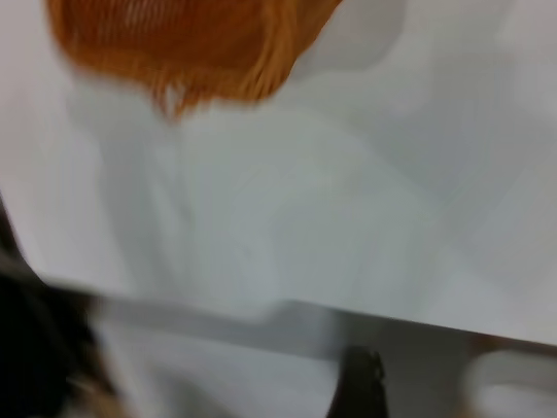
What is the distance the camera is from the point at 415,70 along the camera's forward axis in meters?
0.384

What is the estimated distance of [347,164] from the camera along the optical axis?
1.458ft

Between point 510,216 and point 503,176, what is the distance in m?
0.025

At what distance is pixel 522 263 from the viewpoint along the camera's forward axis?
37.8 cm

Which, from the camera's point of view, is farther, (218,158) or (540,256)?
(218,158)

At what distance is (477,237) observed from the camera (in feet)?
1.296

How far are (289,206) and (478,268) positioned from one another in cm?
15.8

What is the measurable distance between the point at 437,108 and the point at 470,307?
135 mm

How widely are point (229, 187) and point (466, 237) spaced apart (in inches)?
8.47

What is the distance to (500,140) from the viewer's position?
0.360 meters

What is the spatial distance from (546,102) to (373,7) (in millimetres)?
120

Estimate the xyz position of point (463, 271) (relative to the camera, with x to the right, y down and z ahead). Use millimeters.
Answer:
(122, 41, 410)

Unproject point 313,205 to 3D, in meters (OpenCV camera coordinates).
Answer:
(0.027, -0.003, 0.481)

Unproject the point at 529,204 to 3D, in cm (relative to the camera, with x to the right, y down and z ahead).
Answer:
(14.5, -0.3, 36.1)

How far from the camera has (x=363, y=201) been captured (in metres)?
0.446

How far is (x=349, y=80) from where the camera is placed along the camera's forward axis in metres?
0.417

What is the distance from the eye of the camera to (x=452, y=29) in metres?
0.359

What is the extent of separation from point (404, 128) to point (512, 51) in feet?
0.280

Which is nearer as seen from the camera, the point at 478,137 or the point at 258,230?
the point at 478,137

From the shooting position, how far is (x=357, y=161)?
437 mm
